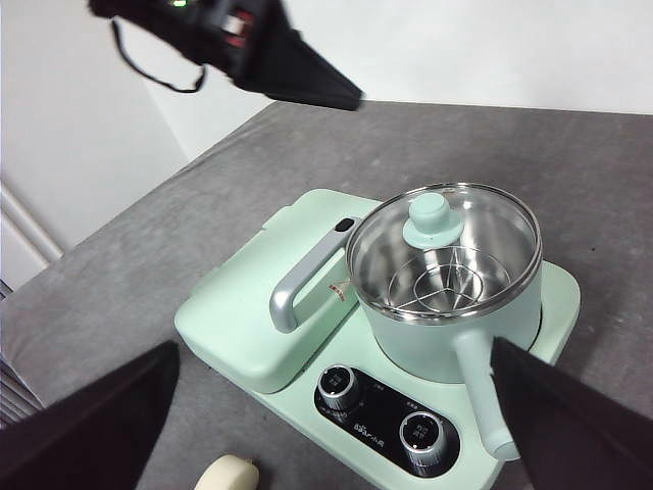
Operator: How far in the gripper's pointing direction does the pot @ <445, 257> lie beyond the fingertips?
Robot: 10.4in
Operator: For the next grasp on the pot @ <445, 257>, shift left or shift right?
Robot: Right
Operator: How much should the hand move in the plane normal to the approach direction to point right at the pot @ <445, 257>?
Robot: Right: 3.8in; down: 3.3in
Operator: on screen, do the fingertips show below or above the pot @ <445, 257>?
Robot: Below
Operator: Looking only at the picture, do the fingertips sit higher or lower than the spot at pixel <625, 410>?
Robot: Higher
